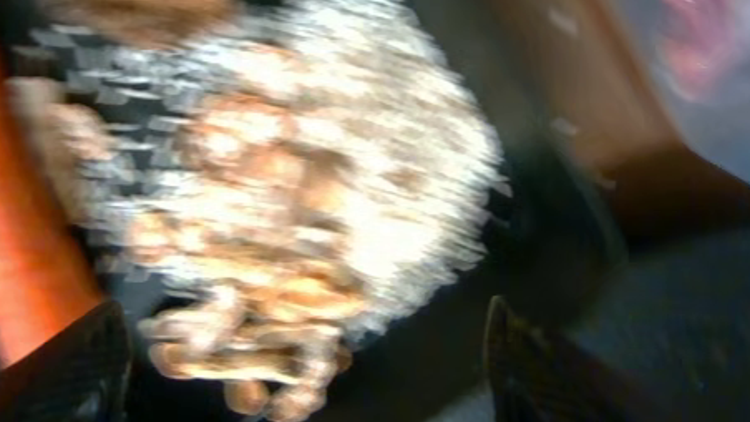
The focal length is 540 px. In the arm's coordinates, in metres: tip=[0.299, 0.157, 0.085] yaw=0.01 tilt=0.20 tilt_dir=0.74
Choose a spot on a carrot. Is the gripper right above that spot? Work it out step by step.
Carrot: at (29, 284)
Going straight down, the gripper lands at: (269, 158)
Gap right in the image: about -0.077 m
Gap up in the image: about -0.037 m
Image right, in the arm's axes = (cos(yaw), sin(yaw)) = (cos(0.01), sin(0.01)) = (1.000, 0.010)
Image up, in the arm's axes = (-sin(yaw), cos(yaw)) = (-0.010, 1.000)
Move = gap right * image right + gap up * image up = -0.077 * (1.000, 0.010) + (-0.037) * (-0.010, 1.000) = (-0.077, -0.038) m
New position = tip + move = (0.299, 0.157) + (-0.077, -0.038) = (0.222, 0.119) m
Length of the move = sqrt((-0.077)^2 + (-0.038)^2) = 0.086 m
Lined up (within 0.02 m)? 0.086 >= 0.02, so no
